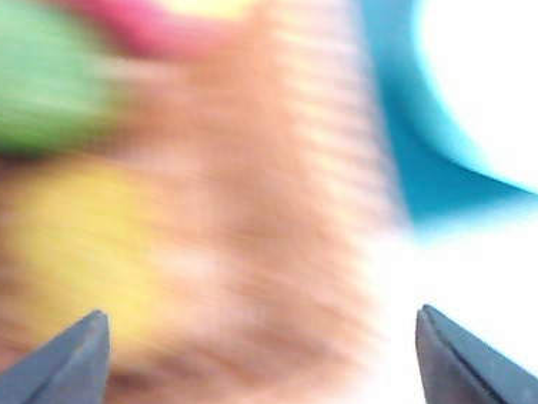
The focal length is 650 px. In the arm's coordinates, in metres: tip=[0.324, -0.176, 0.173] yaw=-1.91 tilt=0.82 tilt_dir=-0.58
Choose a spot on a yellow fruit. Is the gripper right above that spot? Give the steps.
Yellow fruit: at (80, 241)
Going straight down, the gripper lands at: (183, 394)
Offset right in the picture ≈ -0.040 m
Offset up in the picture ≈ 0.044 m
Picture right, in the arm's axes = (cos(yaw), sin(yaw)) = (cos(-1.91), sin(-1.91)) = (-0.333, -0.943)
Picture up, in the arm's axes = (-sin(yaw), cos(yaw)) = (0.943, -0.333)
Move = offset right · picture right + offset up · picture up = -0.040 · (-0.333, -0.943) + 0.044 · (0.943, -0.333) = (0.055, 0.023) m
New position = tip + move = (0.324, -0.176) + (0.055, 0.023) = (0.379, -0.153) m
Distance to move = √(0.055² + 0.023²) = 0.060 m
Lined up (within 0.02 m)? 0.060 ≥ 0.02, so no
